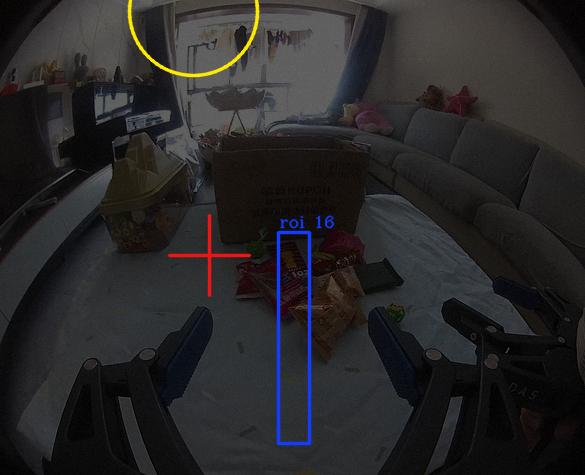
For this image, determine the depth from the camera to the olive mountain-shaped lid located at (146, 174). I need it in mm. 292 mm
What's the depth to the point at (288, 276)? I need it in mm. 280 mm
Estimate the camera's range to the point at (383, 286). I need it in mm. 281 mm
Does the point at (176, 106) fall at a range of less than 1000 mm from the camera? no
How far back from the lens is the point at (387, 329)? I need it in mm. 88 mm
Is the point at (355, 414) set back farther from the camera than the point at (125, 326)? no
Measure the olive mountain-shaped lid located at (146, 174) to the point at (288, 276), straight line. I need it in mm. 275 mm
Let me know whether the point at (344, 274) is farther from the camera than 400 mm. no
